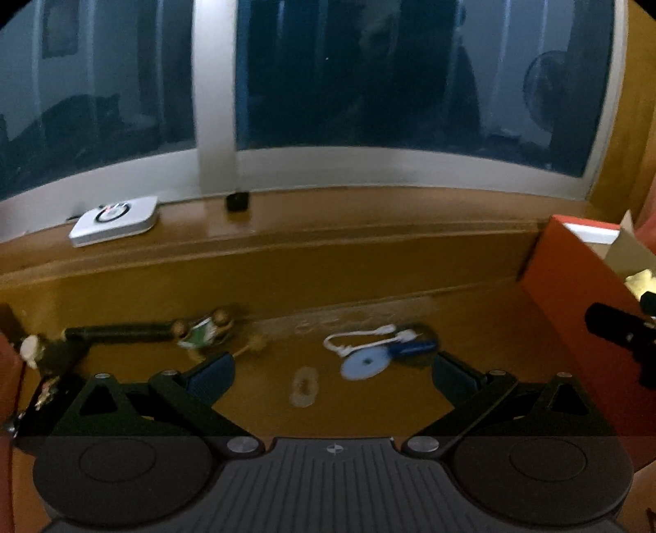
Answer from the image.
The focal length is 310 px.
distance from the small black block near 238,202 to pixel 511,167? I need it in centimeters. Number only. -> 40.0
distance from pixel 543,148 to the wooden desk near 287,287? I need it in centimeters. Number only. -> 47.4
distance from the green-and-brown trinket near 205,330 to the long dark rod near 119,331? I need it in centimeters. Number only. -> 10.3
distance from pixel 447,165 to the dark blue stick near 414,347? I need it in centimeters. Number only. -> 24.8
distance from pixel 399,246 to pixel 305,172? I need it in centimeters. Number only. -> 13.6
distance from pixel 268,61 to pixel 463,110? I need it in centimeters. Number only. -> 25.3
